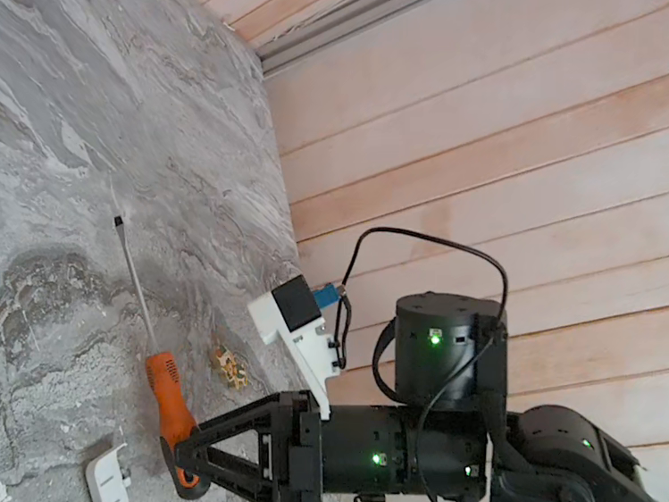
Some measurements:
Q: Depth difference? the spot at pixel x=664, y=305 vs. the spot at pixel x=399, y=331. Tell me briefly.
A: Around 354 mm deeper.
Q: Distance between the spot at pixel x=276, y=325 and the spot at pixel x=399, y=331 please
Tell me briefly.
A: Roughly 81 mm in a straight line.
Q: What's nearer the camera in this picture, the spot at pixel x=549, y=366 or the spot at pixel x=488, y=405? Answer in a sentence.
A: That would be the spot at pixel x=488, y=405.
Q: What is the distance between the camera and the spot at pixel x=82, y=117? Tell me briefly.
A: 454 mm from the camera.
